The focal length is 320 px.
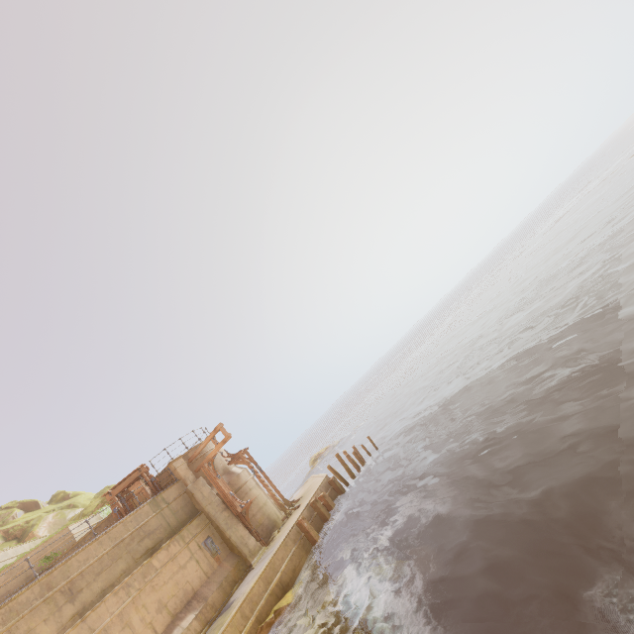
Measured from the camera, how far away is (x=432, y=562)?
930 cm

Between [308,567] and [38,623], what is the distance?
34.3 feet

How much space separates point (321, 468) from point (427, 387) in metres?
19.7

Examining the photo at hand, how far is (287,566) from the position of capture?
49.1ft

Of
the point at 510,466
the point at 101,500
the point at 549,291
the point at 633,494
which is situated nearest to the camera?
the point at 633,494

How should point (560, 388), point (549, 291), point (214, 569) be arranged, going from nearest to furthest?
point (560, 388)
point (214, 569)
point (549, 291)

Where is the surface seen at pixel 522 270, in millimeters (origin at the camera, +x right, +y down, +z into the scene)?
(30943, -6934, 47719)

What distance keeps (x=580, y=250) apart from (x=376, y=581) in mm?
31964

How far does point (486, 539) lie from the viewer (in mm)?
8594

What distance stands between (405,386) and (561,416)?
35839 mm

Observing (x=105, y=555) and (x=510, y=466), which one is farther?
(x=105, y=555)

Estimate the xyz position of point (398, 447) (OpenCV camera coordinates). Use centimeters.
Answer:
(595, 948, 2308)

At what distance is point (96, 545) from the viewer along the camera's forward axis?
44.1 ft

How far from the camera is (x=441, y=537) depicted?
34.3ft

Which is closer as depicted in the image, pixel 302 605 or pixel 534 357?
pixel 302 605

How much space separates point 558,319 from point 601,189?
5132cm

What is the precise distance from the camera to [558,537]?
7.10 metres

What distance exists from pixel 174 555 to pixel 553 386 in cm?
1816

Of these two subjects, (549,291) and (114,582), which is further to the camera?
(549,291)

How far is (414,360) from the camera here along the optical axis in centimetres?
6781

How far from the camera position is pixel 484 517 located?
948cm

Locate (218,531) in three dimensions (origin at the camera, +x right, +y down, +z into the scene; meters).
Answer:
(-5.21, 11.34, 16.77)

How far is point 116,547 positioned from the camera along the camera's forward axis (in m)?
13.8
